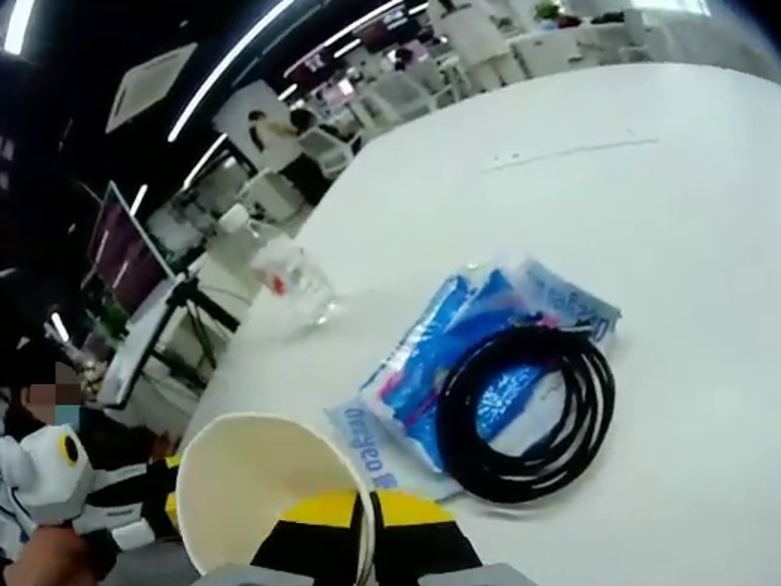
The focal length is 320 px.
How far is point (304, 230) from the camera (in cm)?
70.2
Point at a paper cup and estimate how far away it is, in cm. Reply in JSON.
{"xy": [249, 467], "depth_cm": 10.9}
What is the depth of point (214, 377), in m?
0.514
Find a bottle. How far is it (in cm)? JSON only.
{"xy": [282, 266], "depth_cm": 33.7}
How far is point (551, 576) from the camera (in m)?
0.111
